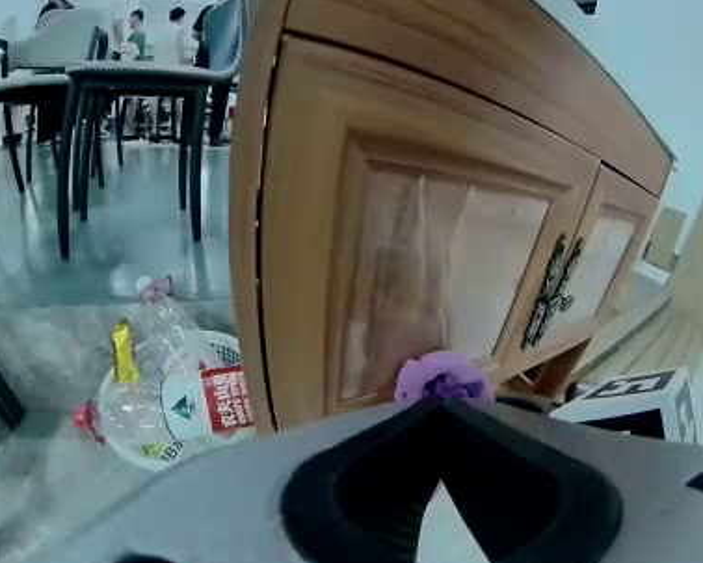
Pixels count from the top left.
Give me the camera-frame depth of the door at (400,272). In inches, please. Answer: 7.2 inches.
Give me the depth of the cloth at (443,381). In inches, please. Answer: 8.5 inches.
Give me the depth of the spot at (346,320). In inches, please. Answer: 7.2 inches.
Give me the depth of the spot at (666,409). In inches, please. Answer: 2.8 inches.
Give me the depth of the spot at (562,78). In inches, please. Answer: 5.0 inches.
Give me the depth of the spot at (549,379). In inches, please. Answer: 20.9 inches.
